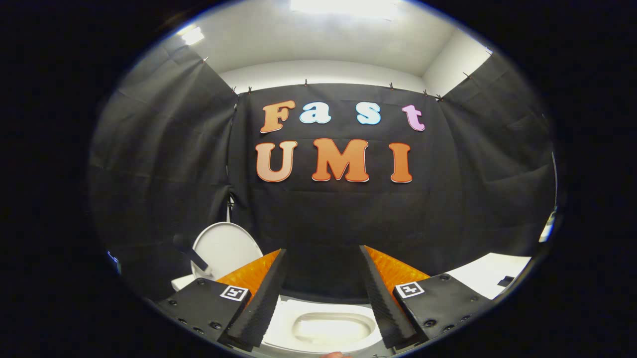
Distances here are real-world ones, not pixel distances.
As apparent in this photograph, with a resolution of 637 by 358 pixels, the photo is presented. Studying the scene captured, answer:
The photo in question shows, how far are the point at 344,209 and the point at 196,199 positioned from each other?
102.0 centimetres

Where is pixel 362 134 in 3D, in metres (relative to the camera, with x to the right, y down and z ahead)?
(0.286, -0.437, 1.123)

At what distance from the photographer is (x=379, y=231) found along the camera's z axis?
1.06 m

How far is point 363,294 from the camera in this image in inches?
40.50

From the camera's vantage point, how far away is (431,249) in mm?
985

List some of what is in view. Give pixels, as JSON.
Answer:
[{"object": "dark handle", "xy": [191, 254]}, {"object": "toilet bowl", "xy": [332, 327]}, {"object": "toilet lid", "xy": [226, 246]}]

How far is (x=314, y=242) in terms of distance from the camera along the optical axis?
1108 millimetres

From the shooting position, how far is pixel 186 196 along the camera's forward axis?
2.436 ft

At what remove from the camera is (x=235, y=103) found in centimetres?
123.0

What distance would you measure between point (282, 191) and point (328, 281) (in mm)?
884

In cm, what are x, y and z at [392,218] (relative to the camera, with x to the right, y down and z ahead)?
(48.3, 26.5, 105.7)

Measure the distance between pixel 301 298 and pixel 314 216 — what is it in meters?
0.91

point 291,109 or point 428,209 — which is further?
point 291,109

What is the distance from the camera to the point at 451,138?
1.07 m

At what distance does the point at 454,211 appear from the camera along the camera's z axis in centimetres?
98.6

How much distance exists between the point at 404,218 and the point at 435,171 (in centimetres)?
48.5
